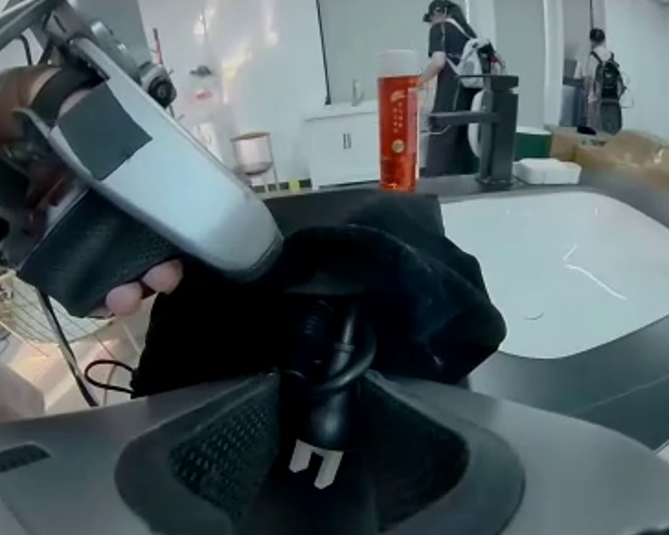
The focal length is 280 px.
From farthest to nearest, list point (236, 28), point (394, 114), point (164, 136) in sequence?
point (236, 28) → point (394, 114) → point (164, 136)

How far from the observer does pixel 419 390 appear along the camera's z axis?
0.282 feet

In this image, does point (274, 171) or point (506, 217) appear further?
point (274, 171)

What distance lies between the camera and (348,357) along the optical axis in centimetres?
10.2

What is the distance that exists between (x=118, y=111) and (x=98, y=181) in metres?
0.022

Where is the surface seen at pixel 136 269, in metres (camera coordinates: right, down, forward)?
(-0.077, 0.002, 0.094)

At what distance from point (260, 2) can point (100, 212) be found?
309.4 cm

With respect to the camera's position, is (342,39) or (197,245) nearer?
(197,245)

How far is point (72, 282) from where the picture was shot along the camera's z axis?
0.093 meters

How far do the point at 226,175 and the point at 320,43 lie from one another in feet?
9.714

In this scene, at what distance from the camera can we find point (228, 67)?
2189 millimetres

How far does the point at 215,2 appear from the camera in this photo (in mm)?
1835

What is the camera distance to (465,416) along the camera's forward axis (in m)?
0.068

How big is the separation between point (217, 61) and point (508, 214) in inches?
116.31

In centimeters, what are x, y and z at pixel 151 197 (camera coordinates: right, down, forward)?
(-5.2, -1.9, 6.8)

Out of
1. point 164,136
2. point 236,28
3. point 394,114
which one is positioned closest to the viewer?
point 164,136

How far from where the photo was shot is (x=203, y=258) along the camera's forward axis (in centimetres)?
7.7

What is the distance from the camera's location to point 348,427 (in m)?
0.101

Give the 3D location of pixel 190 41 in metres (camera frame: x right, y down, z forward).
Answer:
(-1.416, -2.193, 2.008)

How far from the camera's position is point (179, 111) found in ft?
7.719

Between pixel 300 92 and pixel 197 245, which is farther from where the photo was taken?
pixel 300 92

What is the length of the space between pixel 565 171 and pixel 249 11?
2.965 meters
